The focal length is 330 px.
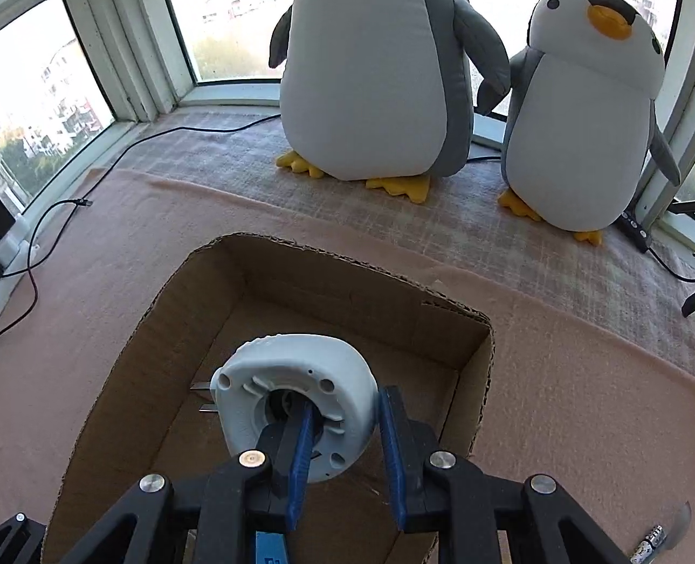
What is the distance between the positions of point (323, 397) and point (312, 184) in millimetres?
239

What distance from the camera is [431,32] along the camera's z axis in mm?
179

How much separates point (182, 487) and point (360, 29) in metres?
0.27

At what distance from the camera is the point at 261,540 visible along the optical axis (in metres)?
0.13

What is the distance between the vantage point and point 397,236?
257mm

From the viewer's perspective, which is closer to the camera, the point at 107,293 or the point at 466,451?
the point at 466,451

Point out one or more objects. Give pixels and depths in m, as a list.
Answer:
- white round plug adapter [291,388]: 0.101 m

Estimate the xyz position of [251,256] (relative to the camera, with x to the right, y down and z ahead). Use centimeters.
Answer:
(-5.8, -1.6, 19.5)

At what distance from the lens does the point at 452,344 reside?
0.539 feet

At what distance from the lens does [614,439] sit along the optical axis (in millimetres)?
150

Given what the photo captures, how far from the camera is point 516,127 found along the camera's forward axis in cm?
21.6

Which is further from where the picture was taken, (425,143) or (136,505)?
(425,143)

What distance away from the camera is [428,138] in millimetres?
241

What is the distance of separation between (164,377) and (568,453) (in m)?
0.25

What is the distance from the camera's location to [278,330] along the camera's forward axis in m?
0.21

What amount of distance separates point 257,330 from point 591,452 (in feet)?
0.77

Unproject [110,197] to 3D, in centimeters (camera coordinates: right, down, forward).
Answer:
(-30.5, -11.7, 34.2)

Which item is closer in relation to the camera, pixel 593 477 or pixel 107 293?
pixel 593 477
